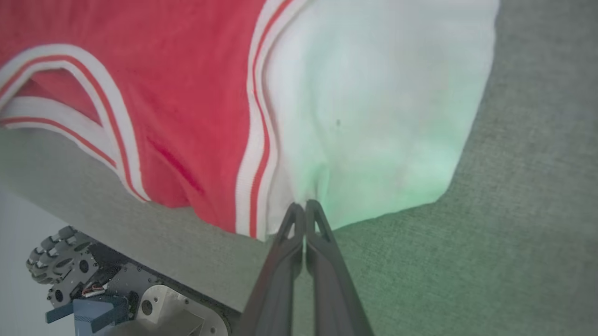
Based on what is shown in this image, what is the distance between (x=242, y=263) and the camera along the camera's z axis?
13.8cm

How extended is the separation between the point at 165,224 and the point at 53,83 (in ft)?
0.382

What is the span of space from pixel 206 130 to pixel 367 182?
0.267ft

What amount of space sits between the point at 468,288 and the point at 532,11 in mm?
126

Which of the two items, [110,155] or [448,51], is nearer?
[448,51]

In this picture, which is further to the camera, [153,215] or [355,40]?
[153,215]

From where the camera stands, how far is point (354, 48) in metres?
0.097

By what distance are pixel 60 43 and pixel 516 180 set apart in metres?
0.262

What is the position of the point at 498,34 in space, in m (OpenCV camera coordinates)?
(0.085, -0.056, 0.093)

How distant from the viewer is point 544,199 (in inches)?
3.74

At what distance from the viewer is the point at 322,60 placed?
0.099 meters

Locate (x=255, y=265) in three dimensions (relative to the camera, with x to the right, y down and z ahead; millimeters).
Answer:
(-24, 58, 136)

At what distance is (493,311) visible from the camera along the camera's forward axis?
104mm

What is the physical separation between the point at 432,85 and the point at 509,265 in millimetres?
89

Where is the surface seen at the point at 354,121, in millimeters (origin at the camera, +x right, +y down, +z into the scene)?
(25, -20, 100)

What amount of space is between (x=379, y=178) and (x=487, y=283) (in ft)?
0.237

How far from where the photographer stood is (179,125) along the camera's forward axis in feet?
0.384

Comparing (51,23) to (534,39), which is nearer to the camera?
(534,39)

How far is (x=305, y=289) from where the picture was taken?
123mm

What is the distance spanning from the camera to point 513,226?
0.325ft

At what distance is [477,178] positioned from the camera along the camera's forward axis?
3.98 inches
